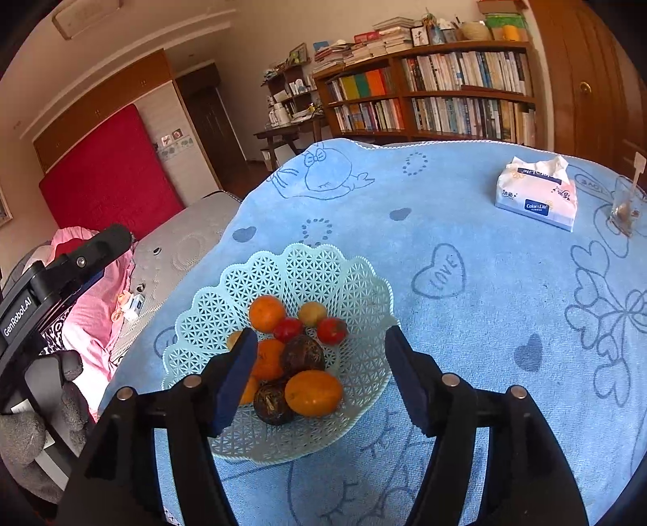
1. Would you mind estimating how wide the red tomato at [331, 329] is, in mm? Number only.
28
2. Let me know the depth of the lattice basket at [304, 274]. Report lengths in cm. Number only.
27.1
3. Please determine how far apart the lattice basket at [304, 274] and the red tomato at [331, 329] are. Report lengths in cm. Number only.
7.7
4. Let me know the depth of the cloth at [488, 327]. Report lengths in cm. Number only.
18.4
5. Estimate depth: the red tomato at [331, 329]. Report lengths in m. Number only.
0.218
